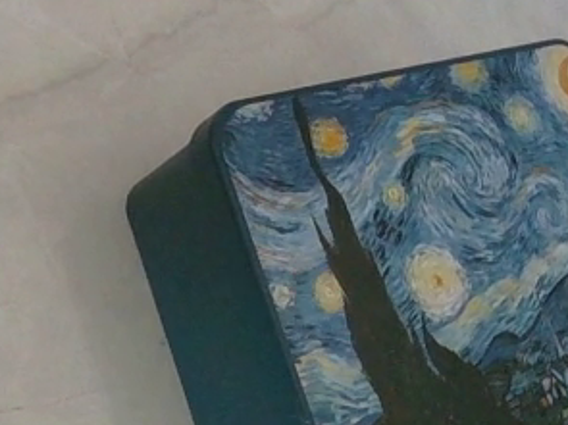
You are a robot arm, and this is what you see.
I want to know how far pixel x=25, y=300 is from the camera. approx. 24.6 cm
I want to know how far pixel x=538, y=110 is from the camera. approx. 29.0 cm
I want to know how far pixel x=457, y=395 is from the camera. approx. 23.6 cm
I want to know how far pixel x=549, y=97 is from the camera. approx. 29.5 cm
